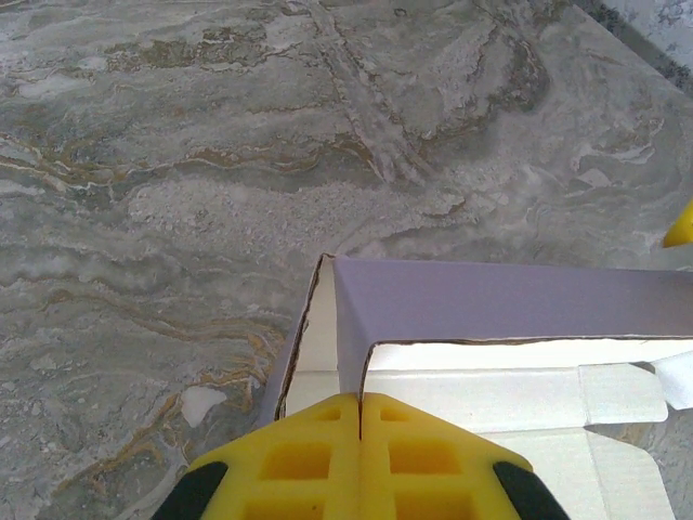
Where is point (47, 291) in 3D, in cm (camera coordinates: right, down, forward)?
(-15.7, 1.6, 21.6)

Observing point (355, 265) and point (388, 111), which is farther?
point (388, 111)

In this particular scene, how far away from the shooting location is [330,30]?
1.181 ft

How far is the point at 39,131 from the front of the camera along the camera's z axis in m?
0.25

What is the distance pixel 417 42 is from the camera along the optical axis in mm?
385

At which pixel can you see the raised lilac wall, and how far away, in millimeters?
(487,298), 107 millimeters

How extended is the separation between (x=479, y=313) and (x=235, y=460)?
0.209 feet

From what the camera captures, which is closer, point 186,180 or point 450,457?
point 450,457

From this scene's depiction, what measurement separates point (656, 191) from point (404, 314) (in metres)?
0.41

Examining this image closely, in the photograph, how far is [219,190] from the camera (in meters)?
0.27

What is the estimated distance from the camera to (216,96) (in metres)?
0.30

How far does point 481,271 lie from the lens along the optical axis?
11.6 cm

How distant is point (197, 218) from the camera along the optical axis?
0.26 m

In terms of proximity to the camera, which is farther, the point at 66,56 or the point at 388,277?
the point at 66,56

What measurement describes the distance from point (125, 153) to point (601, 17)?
1.992 ft

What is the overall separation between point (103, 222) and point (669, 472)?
382mm

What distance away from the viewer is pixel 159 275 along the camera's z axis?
23.6 cm

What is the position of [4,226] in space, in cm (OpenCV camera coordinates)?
(-18.5, -1.8, 22.4)
